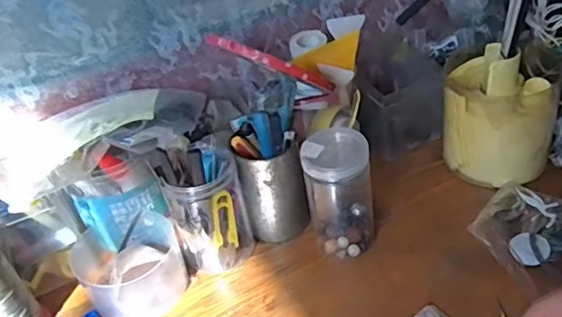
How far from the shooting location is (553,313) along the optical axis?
0.246 meters

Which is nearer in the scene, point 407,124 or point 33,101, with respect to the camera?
point 33,101

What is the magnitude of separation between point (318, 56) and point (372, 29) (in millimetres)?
169

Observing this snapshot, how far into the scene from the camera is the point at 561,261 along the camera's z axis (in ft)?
1.599

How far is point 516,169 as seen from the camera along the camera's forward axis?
1.901 feet

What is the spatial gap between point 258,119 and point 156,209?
0.474ft

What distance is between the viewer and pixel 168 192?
20.04 inches

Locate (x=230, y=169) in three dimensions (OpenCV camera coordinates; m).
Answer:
(-0.047, 0.011, 0.530)

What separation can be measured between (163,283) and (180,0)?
0.980 ft

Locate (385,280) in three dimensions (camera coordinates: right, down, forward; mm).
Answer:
(102, 119, 520)

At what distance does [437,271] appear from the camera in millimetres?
519

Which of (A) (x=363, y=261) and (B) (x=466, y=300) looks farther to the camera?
(A) (x=363, y=261)

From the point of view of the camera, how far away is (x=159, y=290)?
528mm

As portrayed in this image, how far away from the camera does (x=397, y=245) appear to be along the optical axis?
55.3 centimetres

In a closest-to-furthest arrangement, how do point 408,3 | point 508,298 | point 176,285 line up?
point 508,298 < point 176,285 < point 408,3

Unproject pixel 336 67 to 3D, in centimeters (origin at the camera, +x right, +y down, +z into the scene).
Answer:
(6.1, -9.8, 58.4)

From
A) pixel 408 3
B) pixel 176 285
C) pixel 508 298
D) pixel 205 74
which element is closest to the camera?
pixel 508 298

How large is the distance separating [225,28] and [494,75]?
1.004ft

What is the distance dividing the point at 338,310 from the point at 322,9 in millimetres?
369

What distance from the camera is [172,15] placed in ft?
1.992

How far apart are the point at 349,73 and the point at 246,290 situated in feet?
0.827

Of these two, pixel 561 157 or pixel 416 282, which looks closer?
pixel 416 282

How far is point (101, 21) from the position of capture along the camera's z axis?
1.891 feet
